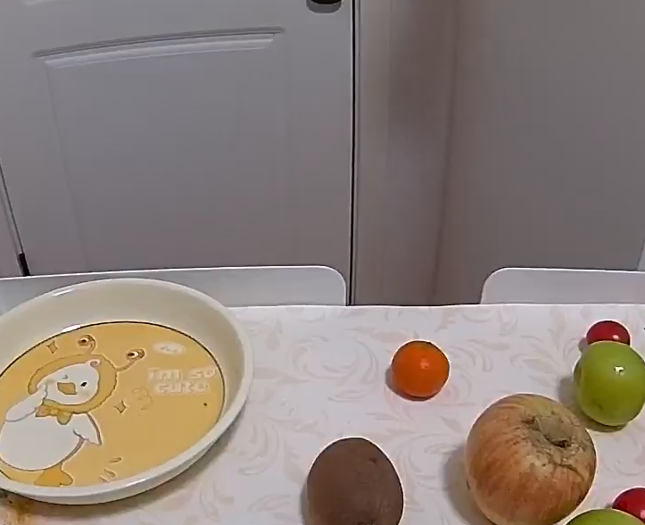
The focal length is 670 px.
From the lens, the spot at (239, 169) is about 4.5 feet away.
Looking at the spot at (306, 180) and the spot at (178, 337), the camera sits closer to the spot at (178, 337).
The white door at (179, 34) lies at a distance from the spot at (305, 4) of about 0.8 feet.
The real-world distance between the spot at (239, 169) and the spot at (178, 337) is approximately 3.1 feet.
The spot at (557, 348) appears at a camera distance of 1.5 feet.
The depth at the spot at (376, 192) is 4.6 feet.
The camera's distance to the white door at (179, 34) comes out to 4.0 feet.
